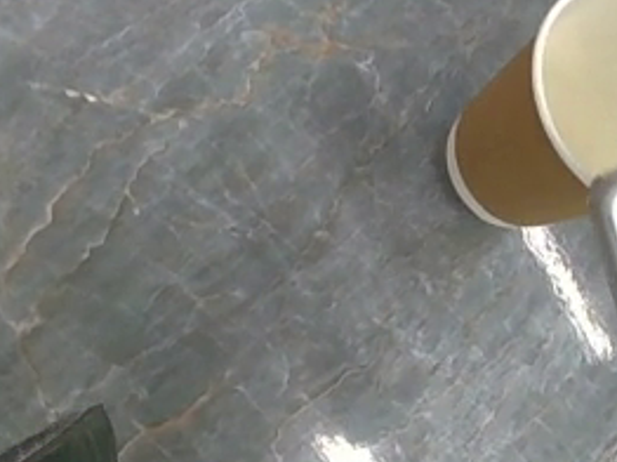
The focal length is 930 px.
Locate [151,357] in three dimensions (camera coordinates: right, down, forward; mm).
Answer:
(-63, 52, 380)

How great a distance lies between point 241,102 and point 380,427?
15.6cm

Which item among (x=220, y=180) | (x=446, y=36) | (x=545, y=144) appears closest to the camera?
(x=545, y=144)

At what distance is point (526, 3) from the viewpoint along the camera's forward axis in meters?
0.48

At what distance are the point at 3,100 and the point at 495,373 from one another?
0.797ft

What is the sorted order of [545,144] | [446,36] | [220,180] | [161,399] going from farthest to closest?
1. [446,36]
2. [220,180]
3. [161,399]
4. [545,144]

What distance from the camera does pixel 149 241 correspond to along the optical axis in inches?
15.45

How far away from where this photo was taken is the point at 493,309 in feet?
1.40

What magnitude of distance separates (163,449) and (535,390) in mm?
173

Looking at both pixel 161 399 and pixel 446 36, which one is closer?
pixel 161 399

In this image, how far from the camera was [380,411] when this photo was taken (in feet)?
1.31

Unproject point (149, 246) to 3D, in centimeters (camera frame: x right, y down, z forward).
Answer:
(-6.5, 0.7, 39.2)

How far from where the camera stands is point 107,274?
0.38 meters

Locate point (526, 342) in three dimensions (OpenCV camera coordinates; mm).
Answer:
(103, 53, 428)

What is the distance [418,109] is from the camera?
0.44 meters

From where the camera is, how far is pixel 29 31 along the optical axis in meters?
0.40

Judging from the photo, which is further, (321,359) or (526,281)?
(526,281)

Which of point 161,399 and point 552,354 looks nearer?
point 161,399

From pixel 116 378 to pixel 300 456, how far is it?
0.08 metres

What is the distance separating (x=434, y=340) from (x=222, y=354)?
9.7 centimetres

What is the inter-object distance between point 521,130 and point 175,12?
0.17 meters

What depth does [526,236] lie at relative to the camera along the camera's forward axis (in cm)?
44.3

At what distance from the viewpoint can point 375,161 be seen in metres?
0.43
